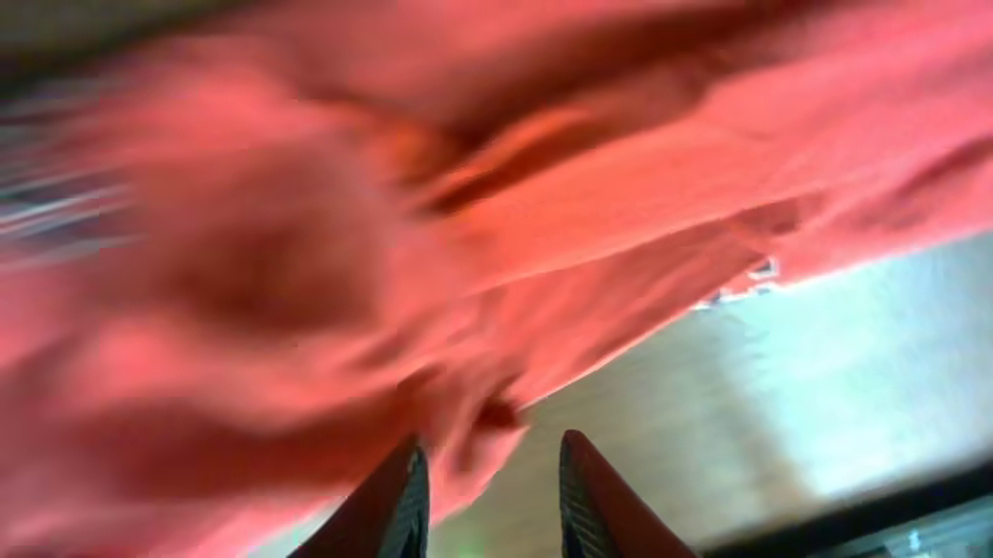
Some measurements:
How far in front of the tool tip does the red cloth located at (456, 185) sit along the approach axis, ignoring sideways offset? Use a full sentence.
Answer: The approach-axis offset between the TCP and the red cloth located at (456, 185) is 5.1 cm.
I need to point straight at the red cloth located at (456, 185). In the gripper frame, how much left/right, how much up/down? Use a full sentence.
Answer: In gripper coordinates, pointing the fingers straight at the red cloth located at (456, 185) calls for a shift of 0.9 cm to the left and 3.8 cm up.
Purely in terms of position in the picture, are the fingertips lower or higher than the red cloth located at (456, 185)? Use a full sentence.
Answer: The fingertips are lower in the picture.
